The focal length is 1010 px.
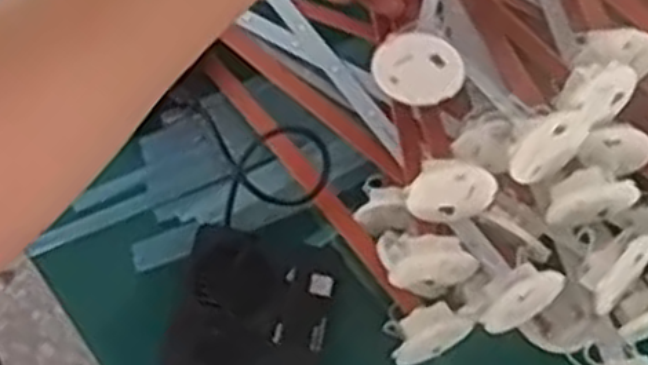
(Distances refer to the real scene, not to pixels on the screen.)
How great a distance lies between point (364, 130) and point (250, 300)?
119 millimetres

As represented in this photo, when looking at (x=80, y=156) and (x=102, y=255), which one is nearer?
(x=80, y=156)

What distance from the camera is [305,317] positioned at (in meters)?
0.466

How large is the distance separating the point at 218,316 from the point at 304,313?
0.137 feet

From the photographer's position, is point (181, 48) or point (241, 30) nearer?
point (181, 48)

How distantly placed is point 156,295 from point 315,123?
12.5 centimetres

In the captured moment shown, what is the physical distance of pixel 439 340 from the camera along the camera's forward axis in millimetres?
471

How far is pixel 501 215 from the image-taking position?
1.565ft

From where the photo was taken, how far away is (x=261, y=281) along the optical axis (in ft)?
1.493

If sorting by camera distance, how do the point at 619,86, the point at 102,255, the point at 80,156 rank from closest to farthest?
the point at 80,156, the point at 619,86, the point at 102,255

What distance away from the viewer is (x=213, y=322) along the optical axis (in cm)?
45.0

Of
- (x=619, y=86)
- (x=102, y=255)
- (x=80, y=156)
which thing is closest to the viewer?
(x=80, y=156)

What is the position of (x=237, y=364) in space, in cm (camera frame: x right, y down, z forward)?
(-3.9, 8.1, 45.4)

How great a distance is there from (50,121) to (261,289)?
151 mm

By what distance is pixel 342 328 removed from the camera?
496mm

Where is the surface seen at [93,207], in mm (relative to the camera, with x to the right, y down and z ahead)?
(-120, 13, 520)

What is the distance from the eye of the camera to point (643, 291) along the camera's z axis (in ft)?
1.522

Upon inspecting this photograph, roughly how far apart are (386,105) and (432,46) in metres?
0.064

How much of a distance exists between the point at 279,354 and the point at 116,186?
136mm

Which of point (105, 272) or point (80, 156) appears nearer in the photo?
point (80, 156)

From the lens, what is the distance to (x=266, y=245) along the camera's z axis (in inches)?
18.84

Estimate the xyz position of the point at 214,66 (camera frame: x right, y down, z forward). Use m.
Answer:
(-0.060, -0.064, 0.556)

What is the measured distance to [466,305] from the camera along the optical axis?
47.6 cm
